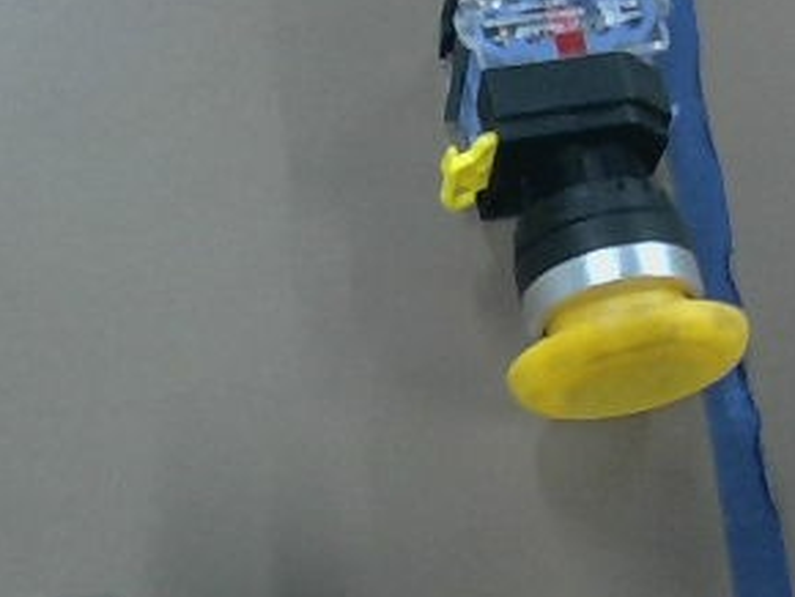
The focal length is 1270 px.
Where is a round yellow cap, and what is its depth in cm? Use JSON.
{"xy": [637, 346], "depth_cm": 18.7}
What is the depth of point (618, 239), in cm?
19.6
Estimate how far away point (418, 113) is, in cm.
24.5
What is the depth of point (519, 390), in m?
0.197
